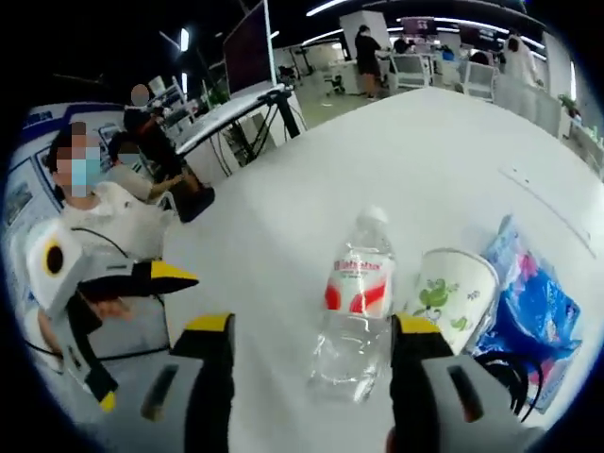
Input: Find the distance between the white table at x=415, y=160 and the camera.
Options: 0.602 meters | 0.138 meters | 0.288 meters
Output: 0.288 meters
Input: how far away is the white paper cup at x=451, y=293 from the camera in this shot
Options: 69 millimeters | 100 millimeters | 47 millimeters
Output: 100 millimeters
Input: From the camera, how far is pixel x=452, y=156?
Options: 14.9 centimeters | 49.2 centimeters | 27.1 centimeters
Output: 27.1 centimeters
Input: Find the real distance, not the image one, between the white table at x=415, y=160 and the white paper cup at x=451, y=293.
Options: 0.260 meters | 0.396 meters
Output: 0.260 meters
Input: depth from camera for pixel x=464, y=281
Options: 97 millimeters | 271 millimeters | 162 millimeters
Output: 97 millimeters
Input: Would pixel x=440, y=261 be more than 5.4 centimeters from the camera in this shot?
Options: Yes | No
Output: Yes
